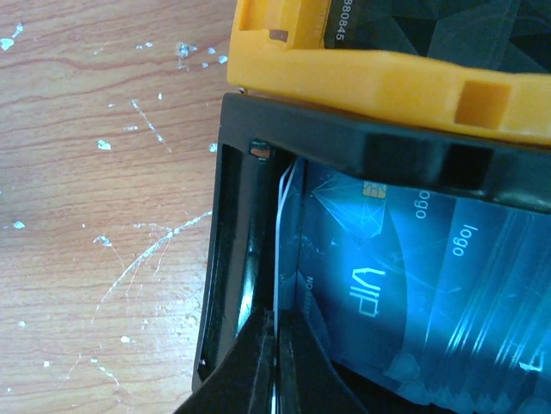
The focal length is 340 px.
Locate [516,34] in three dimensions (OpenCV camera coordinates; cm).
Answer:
(7.3, -5.1, 10.1)

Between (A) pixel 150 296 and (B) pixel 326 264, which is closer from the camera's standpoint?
(B) pixel 326 264

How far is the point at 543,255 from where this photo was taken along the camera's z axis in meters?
0.107

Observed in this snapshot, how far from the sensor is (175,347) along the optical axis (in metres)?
0.174

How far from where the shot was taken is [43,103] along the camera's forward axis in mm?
150

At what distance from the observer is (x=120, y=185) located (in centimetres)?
15.5

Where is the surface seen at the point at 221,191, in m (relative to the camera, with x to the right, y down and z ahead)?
(-0.017, -0.004, 0.107)

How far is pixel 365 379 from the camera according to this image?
0.137 meters

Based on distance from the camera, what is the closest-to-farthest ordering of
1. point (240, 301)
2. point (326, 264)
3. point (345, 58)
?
point (345, 58) → point (240, 301) → point (326, 264)

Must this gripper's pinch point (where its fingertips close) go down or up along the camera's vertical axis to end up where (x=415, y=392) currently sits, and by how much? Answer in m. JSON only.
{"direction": "down", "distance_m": 0.040}

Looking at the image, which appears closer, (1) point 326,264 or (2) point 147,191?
(1) point 326,264

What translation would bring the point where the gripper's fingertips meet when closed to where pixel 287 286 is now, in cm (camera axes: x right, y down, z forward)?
(0.3, -0.4, 2.3)

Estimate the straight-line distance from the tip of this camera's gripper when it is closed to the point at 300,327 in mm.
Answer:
20

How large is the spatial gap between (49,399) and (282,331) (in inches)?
8.06

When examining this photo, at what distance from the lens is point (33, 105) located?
0.497 feet

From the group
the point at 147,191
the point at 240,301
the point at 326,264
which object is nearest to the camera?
the point at 240,301

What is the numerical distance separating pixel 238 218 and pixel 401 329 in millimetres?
76

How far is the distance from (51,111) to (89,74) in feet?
0.087

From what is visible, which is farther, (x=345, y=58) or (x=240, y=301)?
(x=240, y=301)

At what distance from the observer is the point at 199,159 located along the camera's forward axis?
14.5 centimetres

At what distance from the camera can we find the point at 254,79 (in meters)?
0.089

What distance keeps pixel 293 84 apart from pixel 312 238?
64 millimetres

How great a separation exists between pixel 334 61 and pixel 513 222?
8.3cm

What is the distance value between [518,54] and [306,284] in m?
0.103

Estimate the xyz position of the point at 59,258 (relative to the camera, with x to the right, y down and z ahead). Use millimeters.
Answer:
(-111, 27, 171)

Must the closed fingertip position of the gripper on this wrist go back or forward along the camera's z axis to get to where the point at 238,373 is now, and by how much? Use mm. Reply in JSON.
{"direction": "back", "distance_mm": 38}

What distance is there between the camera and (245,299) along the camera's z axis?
0.102 metres
